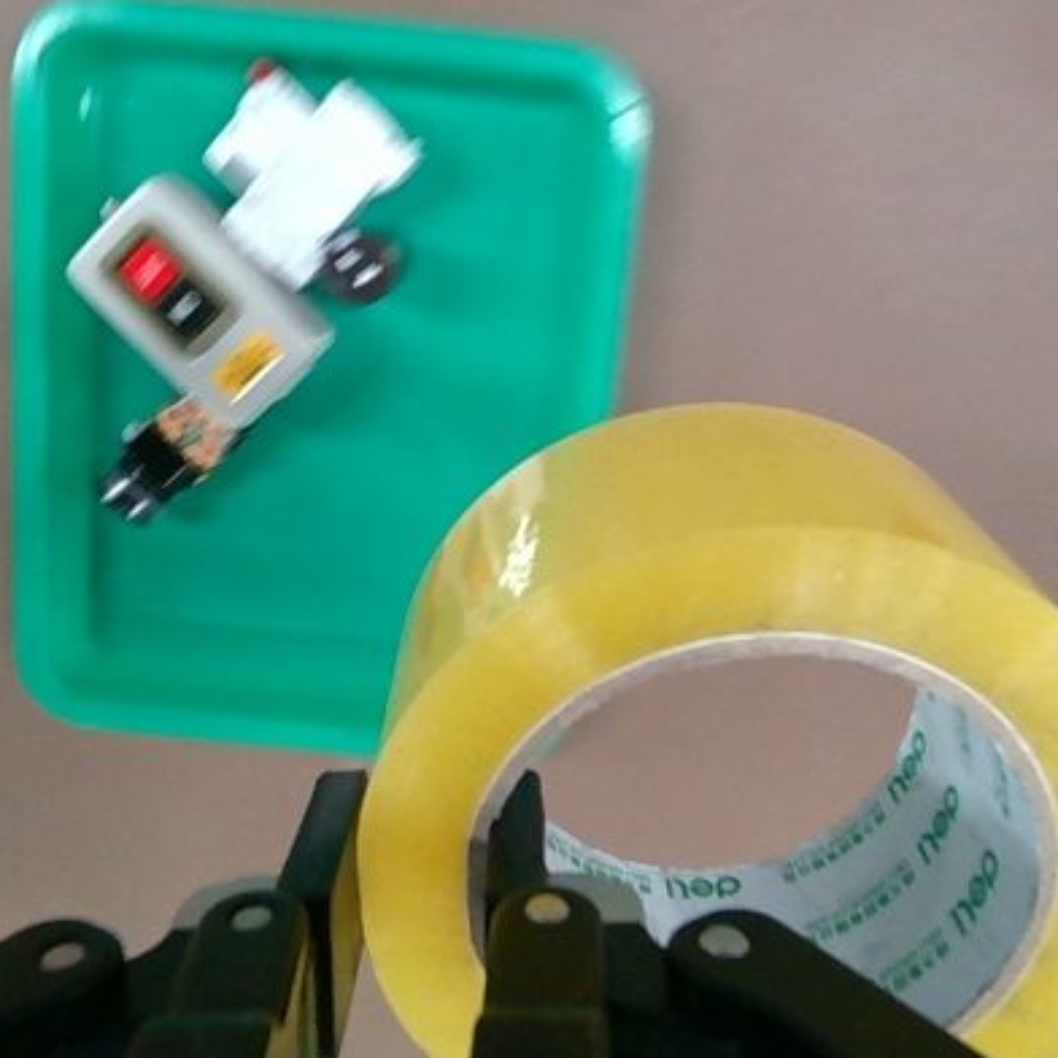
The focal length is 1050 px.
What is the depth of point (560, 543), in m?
0.136
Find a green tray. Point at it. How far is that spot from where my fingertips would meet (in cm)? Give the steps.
Where the fingertips would meet: at (428, 830), depth ~ 16.4 cm
Green tray: at (236, 619), depth ~ 51.3 cm
Forward = object depth - fingertip depth = 51.3 - 16.4 = 34.9 cm
Right of the fingertips ~ -11.6 cm
Down from the fingertips ~ 2.8 cm
Total distance = sqrt(forward**2 + right**2 + down**2) = sqrt(34.9**2 + (-11.6)**2 + 2.8**2) = 36.9 cm
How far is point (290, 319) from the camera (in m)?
0.428
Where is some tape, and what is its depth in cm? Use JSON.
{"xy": [991, 883], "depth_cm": 14.9}
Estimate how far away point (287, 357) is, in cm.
43.1
